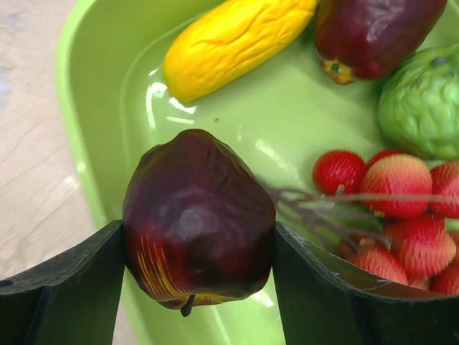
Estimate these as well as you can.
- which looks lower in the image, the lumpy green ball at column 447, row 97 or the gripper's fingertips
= the gripper's fingertips
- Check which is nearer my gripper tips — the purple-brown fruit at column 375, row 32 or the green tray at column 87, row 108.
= green tray
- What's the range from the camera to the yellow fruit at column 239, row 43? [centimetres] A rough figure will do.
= 20
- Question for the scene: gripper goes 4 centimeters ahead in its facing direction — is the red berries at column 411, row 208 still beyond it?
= no
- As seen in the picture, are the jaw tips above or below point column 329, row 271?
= above
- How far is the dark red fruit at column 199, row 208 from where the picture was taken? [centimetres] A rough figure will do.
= 11
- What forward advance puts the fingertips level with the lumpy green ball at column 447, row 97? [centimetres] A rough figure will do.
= 7
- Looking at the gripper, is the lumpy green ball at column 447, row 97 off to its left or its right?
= right
